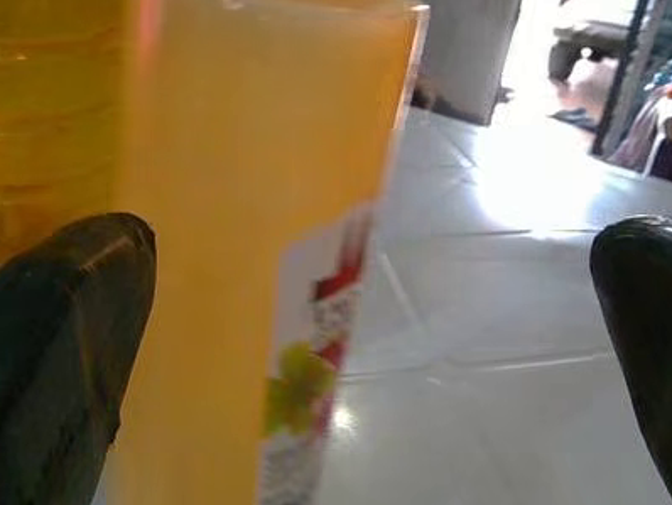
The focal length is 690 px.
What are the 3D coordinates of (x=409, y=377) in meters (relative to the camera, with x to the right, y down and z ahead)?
(0.028, 0.048, 0.270)

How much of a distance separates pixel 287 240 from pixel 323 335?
2.4 centimetres

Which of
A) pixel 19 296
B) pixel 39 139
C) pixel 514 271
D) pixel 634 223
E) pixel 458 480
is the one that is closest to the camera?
pixel 19 296

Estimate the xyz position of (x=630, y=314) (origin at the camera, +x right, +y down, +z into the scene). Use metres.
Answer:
(0.038, 0.008, 0.091)

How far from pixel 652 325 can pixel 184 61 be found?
8.1 cm

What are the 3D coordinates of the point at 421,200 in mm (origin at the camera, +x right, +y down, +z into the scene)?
(53, -33, 433)

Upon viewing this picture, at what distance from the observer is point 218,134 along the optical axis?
0.115 m

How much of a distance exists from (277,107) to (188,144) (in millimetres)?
18

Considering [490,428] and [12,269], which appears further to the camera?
[490,428]

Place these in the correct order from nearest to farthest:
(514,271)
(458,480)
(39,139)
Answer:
(39,139), (458,480), (514,271)

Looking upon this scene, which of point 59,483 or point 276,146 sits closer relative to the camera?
point 59,483

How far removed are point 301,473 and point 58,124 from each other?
9.6 centimetres

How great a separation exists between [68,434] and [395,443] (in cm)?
18.0

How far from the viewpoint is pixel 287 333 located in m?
0.132

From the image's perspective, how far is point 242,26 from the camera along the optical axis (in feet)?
0.350

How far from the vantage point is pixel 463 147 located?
0.542 metres

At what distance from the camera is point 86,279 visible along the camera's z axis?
0.238 feet

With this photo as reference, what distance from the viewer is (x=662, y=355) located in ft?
0.272

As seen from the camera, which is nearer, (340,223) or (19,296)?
(19,296)

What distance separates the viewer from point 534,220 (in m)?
0.433

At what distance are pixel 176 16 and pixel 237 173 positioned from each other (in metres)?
0.028

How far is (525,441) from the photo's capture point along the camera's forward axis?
0.248 meters

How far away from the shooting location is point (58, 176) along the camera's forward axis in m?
0.161
